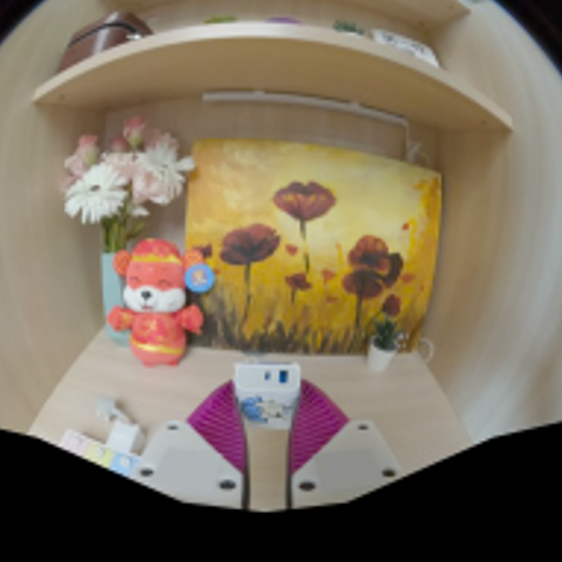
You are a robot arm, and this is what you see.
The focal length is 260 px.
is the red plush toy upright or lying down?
The red plush toy is upright.

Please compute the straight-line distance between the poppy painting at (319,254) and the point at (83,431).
about 558 mm

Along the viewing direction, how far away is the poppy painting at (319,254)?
about 504 mm

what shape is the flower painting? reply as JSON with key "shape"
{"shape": "rectangle"}

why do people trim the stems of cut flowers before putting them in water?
So they absorb water better

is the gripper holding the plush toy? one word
No

